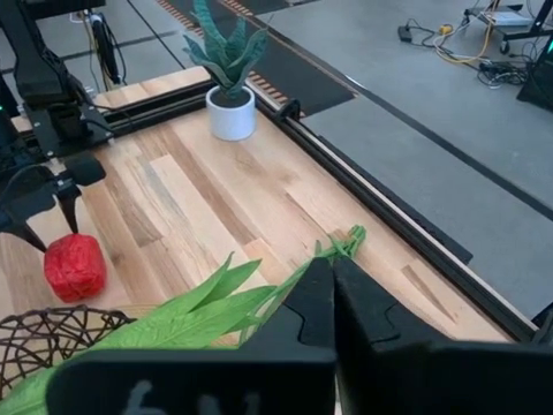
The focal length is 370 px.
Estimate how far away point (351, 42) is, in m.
3.215
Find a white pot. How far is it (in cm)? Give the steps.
Location: (232, 120)
Edges: (209, 113), (255, 113)
Size in pixels = 255 - 209 = 46 px
Real size: about 9.3 cm
Depth = focal length * real size / size in pixels = 370 * 9.3 / 46 = 74.8 cm
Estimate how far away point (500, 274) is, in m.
1.646
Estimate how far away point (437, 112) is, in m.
2.524
